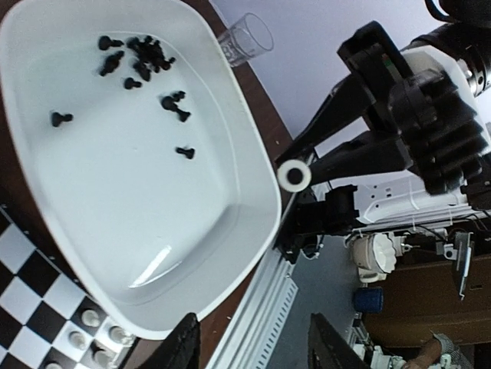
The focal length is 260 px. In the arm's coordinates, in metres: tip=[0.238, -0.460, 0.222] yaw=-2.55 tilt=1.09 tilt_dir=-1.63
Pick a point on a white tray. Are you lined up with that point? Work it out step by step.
White tray: at (161, 231)
Going straight down, the gripper lands at: (103, 290)
Gap right in the picture ≈ 0.069 m
Gap up in the picture ≈ 0.076 m
Picture right, in the arm's axes = (cos(yaw), sin(yaw)) = (cos(-2.55), sin(-2.55)) = (-0.830, -0.558)
Picture up, in the arm's axes = (-sin(yaw), cos(yaw)) = (0.558, -0.830)
Move = gap right × picture right + gap up × picture up = 0.069 × (-0.830, -0.558) + 0.076 × (0.558, -0.830) = (-0.015, -0.102) m
Target = tip + move = (0.238, -0.460) + (-0.015, -0.102) = (0.223, -0.562) m
Distance to move = √((-0.015)² + (-0.102)²) = 0.103 m
Lined up (within 0.02 m)? 0.103 ≥ 0.02, so no
